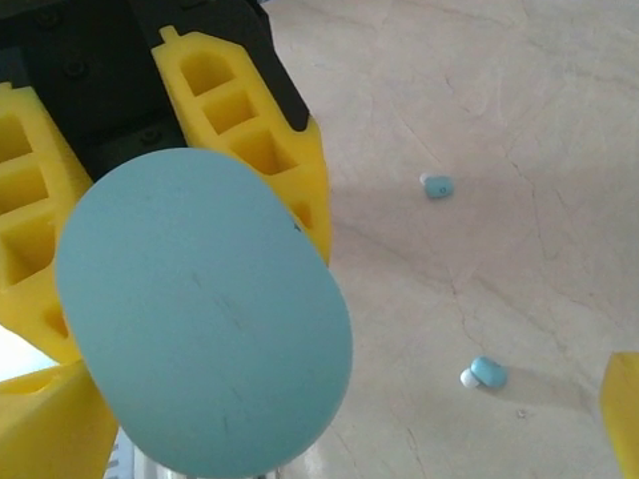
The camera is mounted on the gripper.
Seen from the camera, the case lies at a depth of 8 centimetres.
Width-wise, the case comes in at 4 centimetres.
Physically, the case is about 6 centimetres in length.
